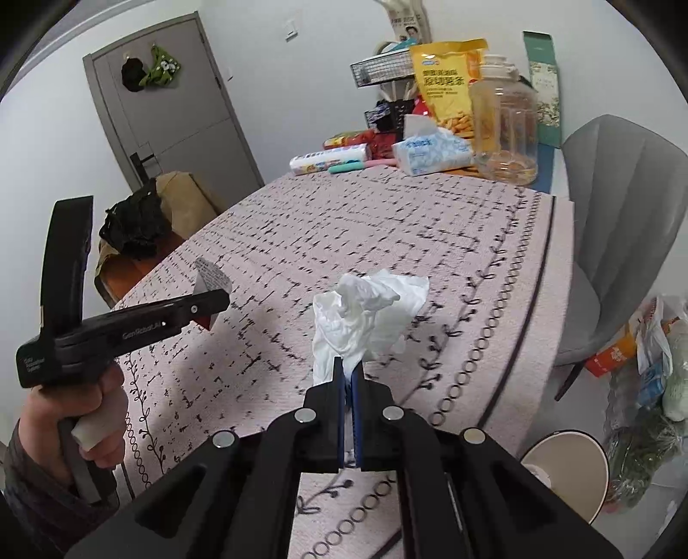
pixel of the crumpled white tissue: (366, 313)
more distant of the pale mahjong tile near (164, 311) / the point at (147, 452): no pale mahjong tile in this image
